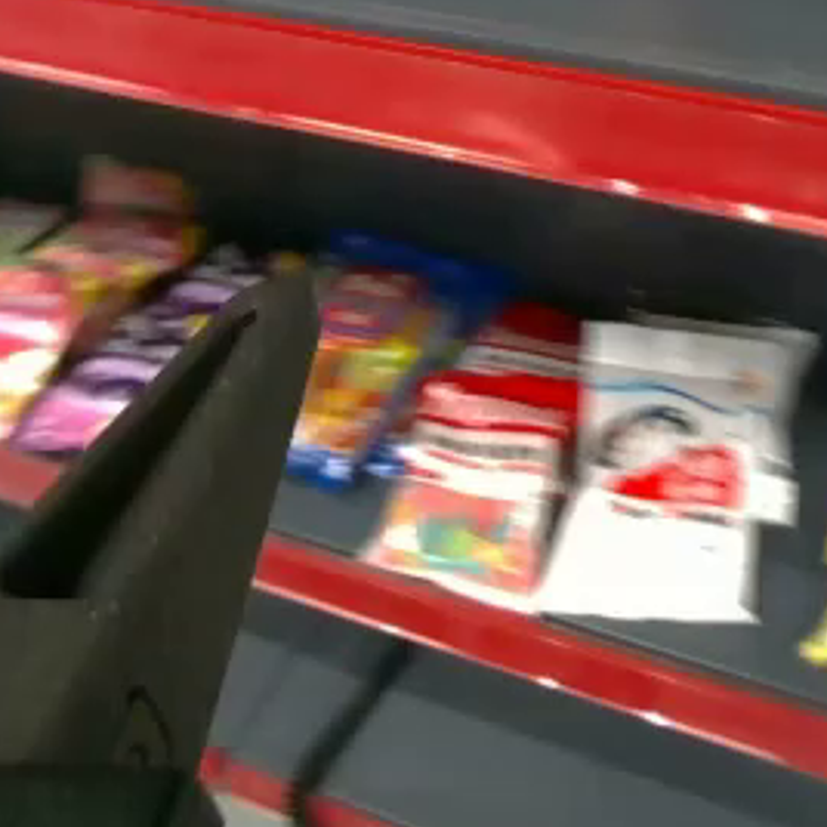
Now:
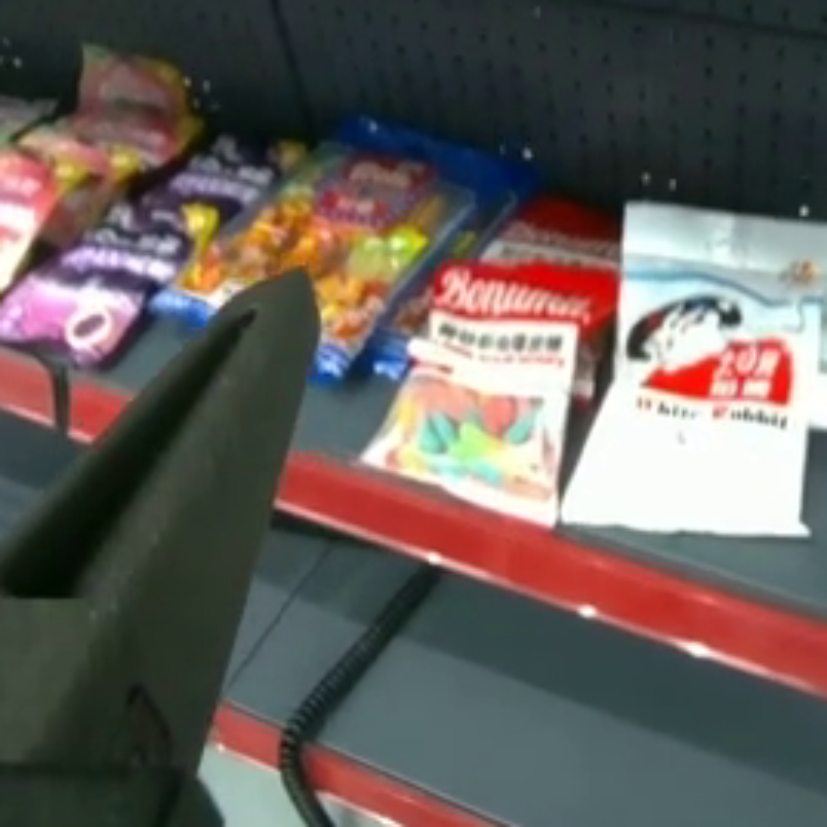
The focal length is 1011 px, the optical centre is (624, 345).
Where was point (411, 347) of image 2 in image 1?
[402, 452]
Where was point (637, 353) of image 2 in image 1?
[604, 460]
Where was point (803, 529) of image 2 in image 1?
[753, 617]
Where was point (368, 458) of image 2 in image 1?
[364, 555]
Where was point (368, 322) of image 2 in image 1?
[365, 430]
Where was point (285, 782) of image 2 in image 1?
out of view
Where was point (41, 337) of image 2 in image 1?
[69, 446]
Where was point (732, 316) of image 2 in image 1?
[687, 424]
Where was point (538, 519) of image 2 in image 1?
[517, 609]
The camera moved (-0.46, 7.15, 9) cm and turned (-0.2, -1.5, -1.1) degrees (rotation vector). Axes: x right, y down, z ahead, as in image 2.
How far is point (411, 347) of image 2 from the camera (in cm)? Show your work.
Same point in image 1: (402, 452)
Lens distortion: small
Without the rotation = (402, 452) rotated by (0.2, 1.5, 1.1) degrees = (428, 444)
Parallax in y = 444 - 347 = 97 px
Pixels from centre = 444 - 345 = 99 px
Depth = (focal length * move down - pixels from centre * move ahead) / parallax = (1011 * 7.15 - 99 * 9) / 97 = (7228.65 - 891) / 97 = 6337.65 / 97 = 65.3 cm
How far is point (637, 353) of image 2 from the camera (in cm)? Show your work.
Same point in image 1: (604, 460)
Lens distortion: small
Without the rotation = (604, 460) rotated by (0.2, 1.5, 1.1) degrees = (628, 456)
Parallax in y = 456 - 353 = 103 px
Pixels from centre = 456 - 345 = 111 px
Depth = (focal length * move down - pixels from centre * move ahead) / parallax = (1011 * 7.15 - 111 * 9) / 103 = (7228.65 - 999) / 103 = 6229.65 / 103 = 60.5 cm
